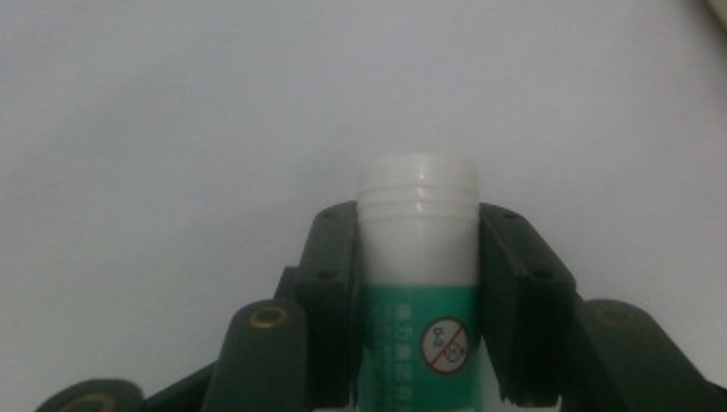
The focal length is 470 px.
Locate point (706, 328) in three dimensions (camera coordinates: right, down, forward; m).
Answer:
(0.087, 0.031, 0.116)

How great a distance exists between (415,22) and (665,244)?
0.286ft

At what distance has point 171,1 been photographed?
0.12 metres

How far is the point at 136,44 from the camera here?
118 mm

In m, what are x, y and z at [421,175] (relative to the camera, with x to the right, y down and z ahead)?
(0.010, -0.005, 0.079)

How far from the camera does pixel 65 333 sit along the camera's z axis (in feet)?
0.34

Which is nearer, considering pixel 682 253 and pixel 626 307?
pixel 626 307

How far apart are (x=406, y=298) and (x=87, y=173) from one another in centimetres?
8.3

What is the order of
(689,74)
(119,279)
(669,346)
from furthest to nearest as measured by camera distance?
1. (689,74)
2. (119,279)
3. (669,346)

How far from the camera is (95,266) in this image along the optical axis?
10.7 centimetres

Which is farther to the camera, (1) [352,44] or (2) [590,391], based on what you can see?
(1) [352,44]

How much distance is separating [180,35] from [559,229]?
10.7 centimetres

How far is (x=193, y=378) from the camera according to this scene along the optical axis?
69mm

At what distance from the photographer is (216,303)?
4.23 inches

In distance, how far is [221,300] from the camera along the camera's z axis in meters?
0.11

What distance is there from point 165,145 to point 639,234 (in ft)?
0.40

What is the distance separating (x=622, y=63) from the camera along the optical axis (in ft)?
0.42

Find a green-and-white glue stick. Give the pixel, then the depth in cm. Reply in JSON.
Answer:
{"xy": [417, 279], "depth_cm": 7.6}
